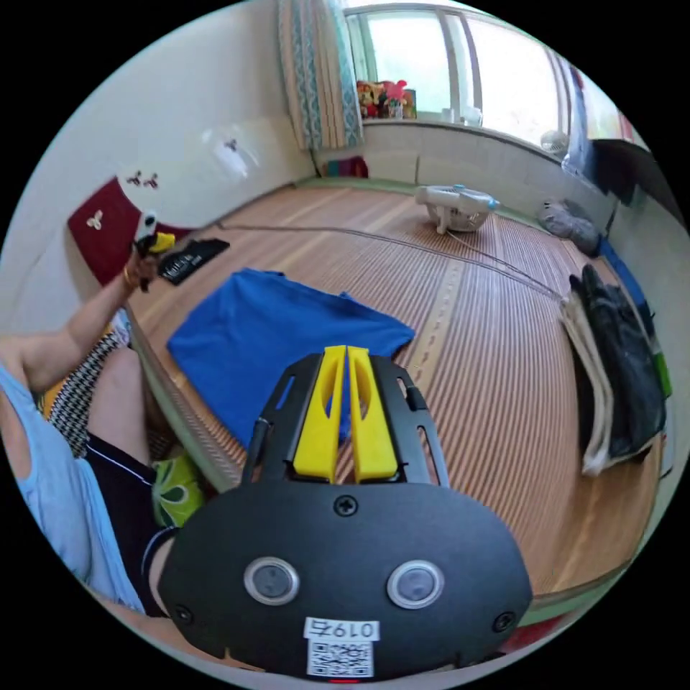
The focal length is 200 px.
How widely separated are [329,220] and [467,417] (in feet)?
3.369

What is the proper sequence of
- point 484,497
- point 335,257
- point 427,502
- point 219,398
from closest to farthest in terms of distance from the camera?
point 427,502, point 484,497, point 219,398, point 335,257

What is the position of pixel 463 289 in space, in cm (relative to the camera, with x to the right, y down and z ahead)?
(34.6, -17.3, 51.2)

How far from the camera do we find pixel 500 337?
1.311 ft

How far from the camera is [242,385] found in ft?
1.398

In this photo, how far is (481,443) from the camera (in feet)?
0.926

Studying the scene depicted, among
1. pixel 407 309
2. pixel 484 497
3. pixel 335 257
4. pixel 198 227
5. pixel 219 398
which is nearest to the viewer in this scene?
pixel 484 497

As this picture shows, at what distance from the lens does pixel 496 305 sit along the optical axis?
18.24 inches

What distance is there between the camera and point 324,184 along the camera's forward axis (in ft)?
4.930

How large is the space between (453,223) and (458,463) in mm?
954

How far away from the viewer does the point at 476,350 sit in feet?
1.280

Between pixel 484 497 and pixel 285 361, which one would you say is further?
pixel 285 361

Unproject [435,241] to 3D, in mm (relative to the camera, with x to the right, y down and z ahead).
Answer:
(379, -443, 713)

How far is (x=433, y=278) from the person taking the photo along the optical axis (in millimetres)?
554

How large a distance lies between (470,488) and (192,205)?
1.911 m

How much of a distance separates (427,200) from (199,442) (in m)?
1.176

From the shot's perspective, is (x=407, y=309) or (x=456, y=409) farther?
(x=407, y=309)

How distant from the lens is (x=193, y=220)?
1.019m

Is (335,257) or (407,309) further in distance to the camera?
(335,257)

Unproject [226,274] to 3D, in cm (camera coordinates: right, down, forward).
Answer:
(-49.2, -31.1, 73.0)

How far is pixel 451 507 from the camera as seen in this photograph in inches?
1.62

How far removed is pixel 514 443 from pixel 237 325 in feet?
2.336

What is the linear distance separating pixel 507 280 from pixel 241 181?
6.222ft
